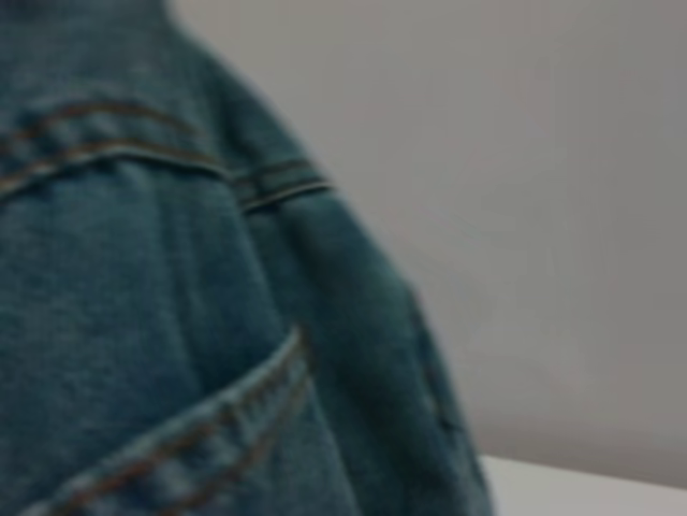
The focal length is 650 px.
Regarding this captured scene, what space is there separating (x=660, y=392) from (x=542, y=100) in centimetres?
16.6

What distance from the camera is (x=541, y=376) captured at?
379 mm

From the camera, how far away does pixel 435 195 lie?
0.372 meters

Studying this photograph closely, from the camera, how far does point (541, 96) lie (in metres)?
0.326

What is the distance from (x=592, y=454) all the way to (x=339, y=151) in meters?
0.231

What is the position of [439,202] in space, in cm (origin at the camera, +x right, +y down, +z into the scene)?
(5.1, -3.3, 37.2)

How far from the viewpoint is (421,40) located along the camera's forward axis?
0.346m

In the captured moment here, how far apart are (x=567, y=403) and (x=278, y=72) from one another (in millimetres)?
259

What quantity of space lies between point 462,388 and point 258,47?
0.245 meters

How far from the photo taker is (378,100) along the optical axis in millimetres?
370

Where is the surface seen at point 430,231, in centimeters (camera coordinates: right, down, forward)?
(4.7, -1.6, 38.1)

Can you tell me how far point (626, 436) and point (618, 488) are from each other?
0.028 meters

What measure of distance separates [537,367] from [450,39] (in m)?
0.189

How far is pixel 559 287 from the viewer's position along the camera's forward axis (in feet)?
1.165

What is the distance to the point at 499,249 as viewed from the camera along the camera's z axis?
0.364 meters

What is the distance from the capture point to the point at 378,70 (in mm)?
364

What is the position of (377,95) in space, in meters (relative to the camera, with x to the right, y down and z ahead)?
(0.015, -0.093, 0.369)

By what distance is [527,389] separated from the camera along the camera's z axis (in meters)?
0.386
